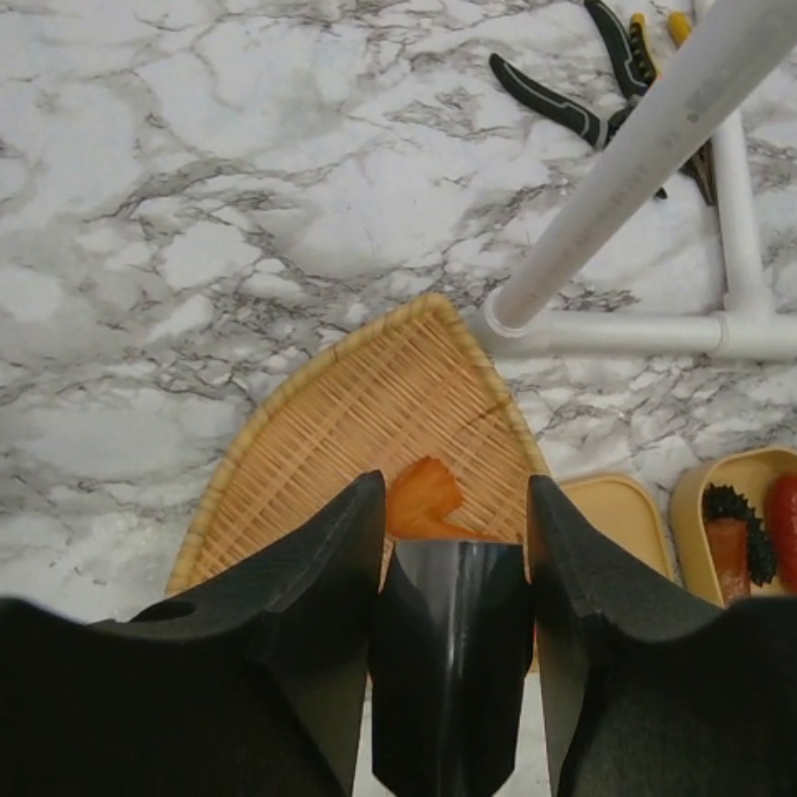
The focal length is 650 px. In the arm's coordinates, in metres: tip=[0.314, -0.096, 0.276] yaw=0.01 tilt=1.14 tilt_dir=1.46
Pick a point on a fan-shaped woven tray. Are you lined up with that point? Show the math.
Fan-shaped woven tray: at (407, 389)
Where the gripper would land, going straight down: (367, 540)
Error right in the picture ≈ 0.020 m
Error up in the picture ≈ 0.091 m
Picture right, in the arm's axes = (cos(yaw), sin(yaw)) = (cos(0.01), sin(0.01)) = (1.000, 0.010)
Picture up, in the arm's axes = (-sin(yaw), cos(yaw)) = (-0.010, 1.000)
Move = error right × picture right + error up × picture up = 0.020 × (1.000, 0.010) + 0.091 × (-0.010, 1.000) = (0.019, 0.091) m
Goal = tip + move = (0.314, -0.096) + (0.019, 0.091) = (0.333, -0.005) m
Distance to move = √(0.019² + 0.091²) = 0.093 m
Lined up (within 0.02 m)? 0.093 ≥ 0.02, so no
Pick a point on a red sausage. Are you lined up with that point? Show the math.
Red sausage: at (787, 507)
Where the gripper would land, going straight down: (367, 540)
Error right in the picture ≈ 0.278 m
Error up in the picture ≈ 0.023 m
Picture right, in the arm's axes = (cos(yaw), sin(yaw)) = (cos(0.01), sin(0.01)) = (1.000, 0.010)
Picture up, in the arm's axes = (-sin(yaw), cos(yaw)) = (-0.010, 1.000)
Move = error right × picture right + error up × picture up = 0.278 × (1.000, 0.010) + 0.023 × (-0.010, 1.000) = (0.278, 0.026) m
Goal = tip + move = (0.314, -0.096) + (0.278, 0.026) = (0.592, -0.070) m
Distance to move = √(0.278² + 0.026²) = 0.279 m
Lined up (within 0.02 m)? 0.279 ≥ 0.02, so no
